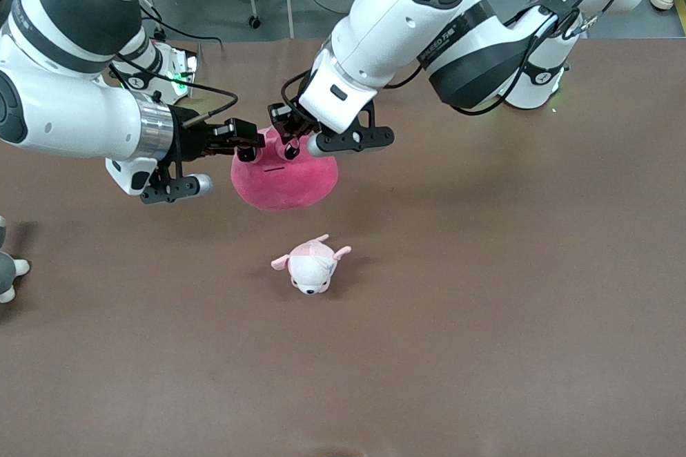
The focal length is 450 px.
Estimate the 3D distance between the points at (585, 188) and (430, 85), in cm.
50.8
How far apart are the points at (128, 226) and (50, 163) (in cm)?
30.1
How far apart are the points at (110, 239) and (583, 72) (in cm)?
138.7
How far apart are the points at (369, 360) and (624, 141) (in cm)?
91.5
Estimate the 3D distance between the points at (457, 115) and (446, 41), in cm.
81.9
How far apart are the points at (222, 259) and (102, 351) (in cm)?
34.6
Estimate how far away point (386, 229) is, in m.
1.16
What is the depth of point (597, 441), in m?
0.97
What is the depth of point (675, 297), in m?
1.08
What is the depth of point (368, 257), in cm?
113.2
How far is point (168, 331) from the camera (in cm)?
107.9
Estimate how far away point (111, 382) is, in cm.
103.7
